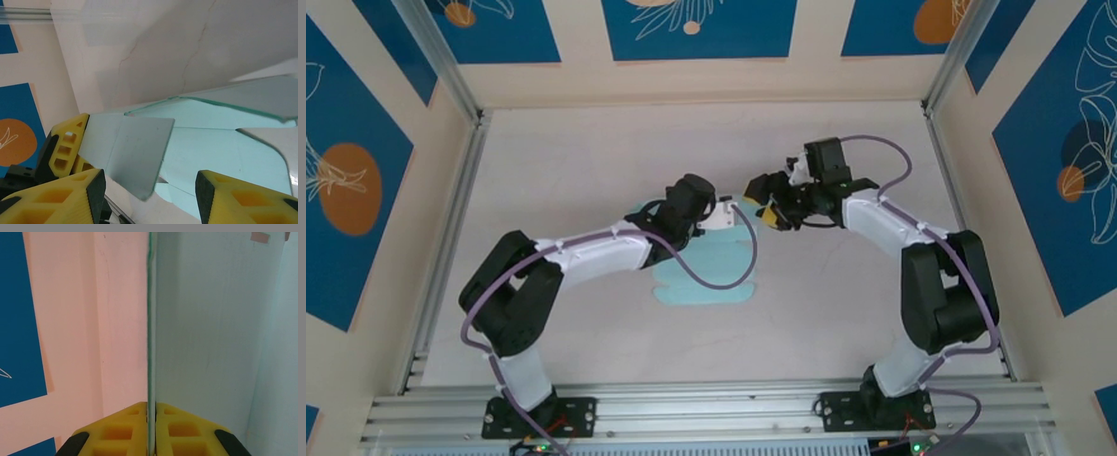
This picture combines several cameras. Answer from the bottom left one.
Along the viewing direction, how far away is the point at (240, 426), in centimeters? 17.9 cm
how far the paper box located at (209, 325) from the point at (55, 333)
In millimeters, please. 355 mm
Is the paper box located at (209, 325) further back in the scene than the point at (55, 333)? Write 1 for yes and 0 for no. 0
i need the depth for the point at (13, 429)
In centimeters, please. 40.5 cm
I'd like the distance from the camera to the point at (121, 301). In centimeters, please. 32.9 cm
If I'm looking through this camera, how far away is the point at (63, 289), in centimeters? 39.3 cm
